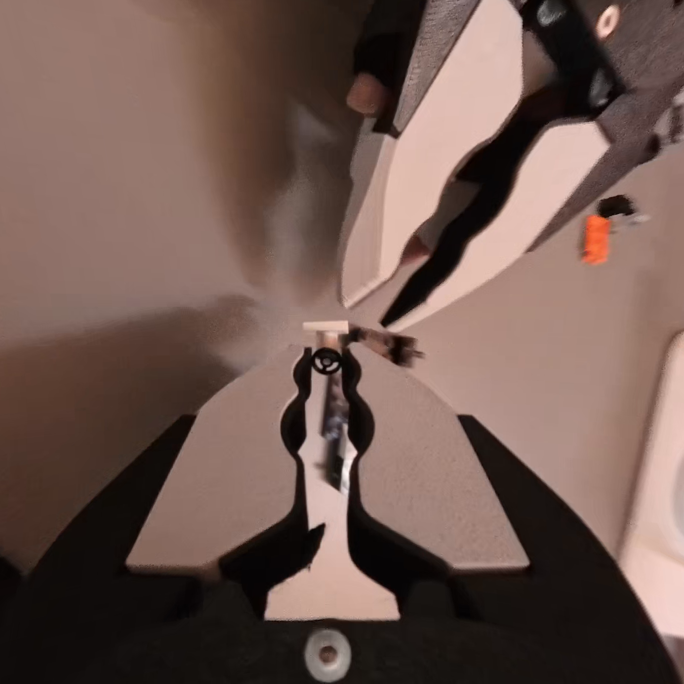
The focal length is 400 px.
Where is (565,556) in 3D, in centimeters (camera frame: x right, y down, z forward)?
(3.6, 3.5, 6.3)

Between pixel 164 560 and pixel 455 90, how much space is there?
0.434ft

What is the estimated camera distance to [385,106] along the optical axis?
121 millimetres

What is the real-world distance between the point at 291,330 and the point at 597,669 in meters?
0.161

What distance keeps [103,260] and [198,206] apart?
0.151 feet

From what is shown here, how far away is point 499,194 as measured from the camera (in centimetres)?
14.2

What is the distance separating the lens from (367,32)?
0.434ft

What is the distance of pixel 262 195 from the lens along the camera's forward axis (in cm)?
19.1

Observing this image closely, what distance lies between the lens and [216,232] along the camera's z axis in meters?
0.181

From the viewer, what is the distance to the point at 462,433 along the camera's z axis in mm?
89

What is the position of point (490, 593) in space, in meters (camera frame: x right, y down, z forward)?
(0.022, 0.038, 0.058)

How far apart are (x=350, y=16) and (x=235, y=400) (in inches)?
8.55

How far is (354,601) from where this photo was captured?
195 mm

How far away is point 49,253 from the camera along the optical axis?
155 millimetres

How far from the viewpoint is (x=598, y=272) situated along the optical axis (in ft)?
0.923

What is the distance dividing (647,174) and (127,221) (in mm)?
346

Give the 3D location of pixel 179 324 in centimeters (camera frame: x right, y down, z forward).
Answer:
(-7.1, -0.7, 17.2)
